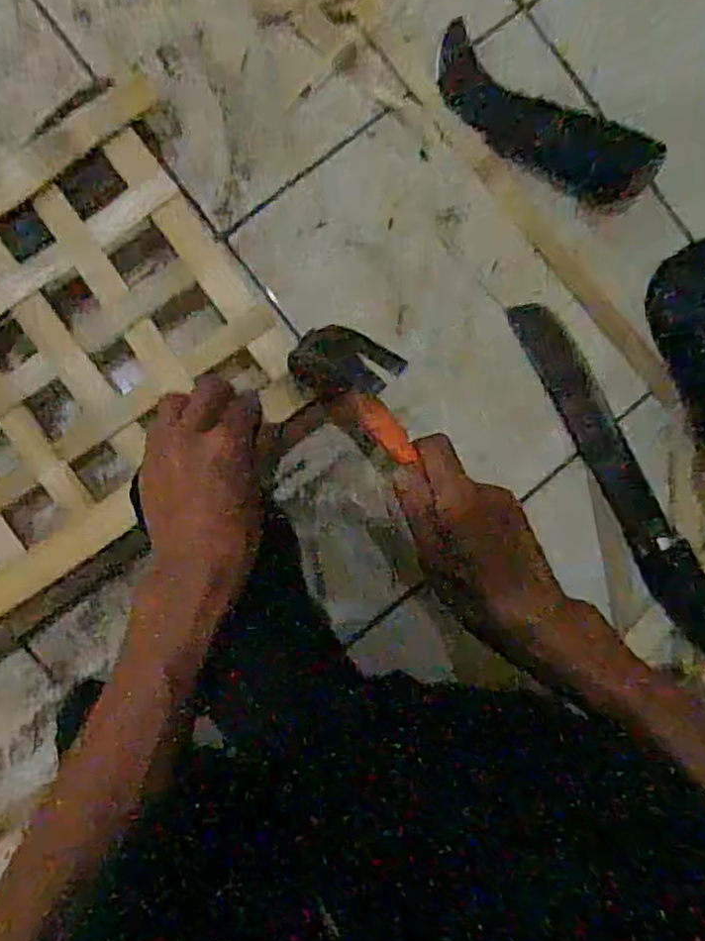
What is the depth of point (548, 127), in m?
0.50
